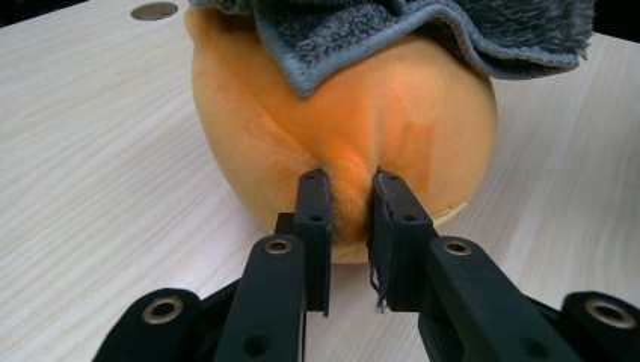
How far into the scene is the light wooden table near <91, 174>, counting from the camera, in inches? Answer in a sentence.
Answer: The depth of the light wooden table near <91, 174> is 8.0 inches.
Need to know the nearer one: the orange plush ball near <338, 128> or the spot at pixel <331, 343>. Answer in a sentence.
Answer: Comparing the orange plush ball near <338, 128> with the spot at pixel <331, 343>, the nearer to the camera is the orange plush ball near <338, 128>.
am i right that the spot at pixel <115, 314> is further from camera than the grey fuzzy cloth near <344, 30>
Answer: yes
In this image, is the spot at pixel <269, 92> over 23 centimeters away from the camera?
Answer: no
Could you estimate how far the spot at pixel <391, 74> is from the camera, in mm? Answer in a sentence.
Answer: From the lens, the spot at pixel <391, 74> is about 112 millimeters away.
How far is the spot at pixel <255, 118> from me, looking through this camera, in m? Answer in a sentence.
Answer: Along the camera's viewing axis, the spot at pixel <255, 118> is 0.099 meters out.
